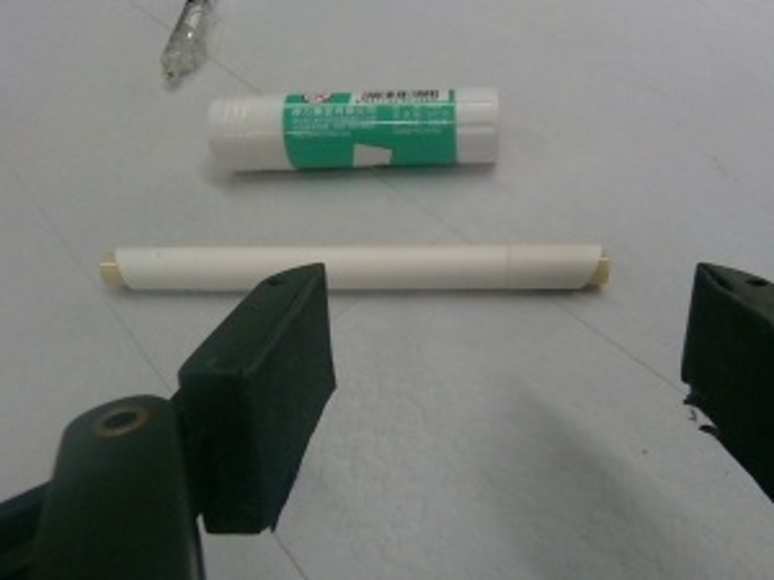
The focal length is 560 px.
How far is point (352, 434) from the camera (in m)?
0.14
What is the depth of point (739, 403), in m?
0.09
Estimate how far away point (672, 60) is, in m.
0.24
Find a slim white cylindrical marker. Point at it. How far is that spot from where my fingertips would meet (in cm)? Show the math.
Where the fingertips would meet: at (502, 302), depth ≈ 11.2 cm
Slim white cylindrical marker: at (522, 266), depth ≈ 16.1 cm
Forward = object depth - fingertip depth = 16.1 - 11.2 = 4.9 cm
Right of the fingertips ≈ 1.0 cm
Down from the fingertips ≈ -0.7 cm
Distance = √(forward² + right² + down²) = √(4.9² + 1.0² + (-0.7)²) = 5.0 cm
